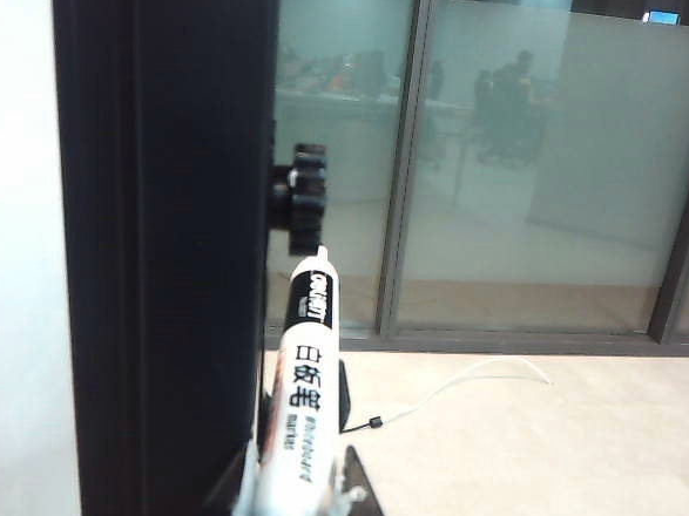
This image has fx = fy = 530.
Estimate how far point (200, 470) lies from point (458, 8) in the physical scene. Use a full sentence. The distance of point (458, 8) from point (200, 470) is about 1.72m.
Estimate how far point (473, 21) lies from point (657, 491) in the physical scene. Use a full sentence. The distance of point (657, 491) from point (473, 21) is about 1.41m.
Estimate how far point (635, 309) lies from point (625, 141) in the physical scene. Use a full sentence. The distance of point (625, 141) from point (635, 309) is about 0.65m.
Now determine: point (458, 8) or point (635, 309), which is farther from the camera? Use a full sentence. Of the two, point (458, 8) and point (635, 309), the farther is point (635, 309).
Please report the distance between the lens and point (657, 491). Use a full sentence. Point (657, 491) has a depth from the camera of 1.39m.
Find the distance between point (473, 21) and the camera. Use a full sentence. The camera is separated from point (473, 21) by 1.61m.
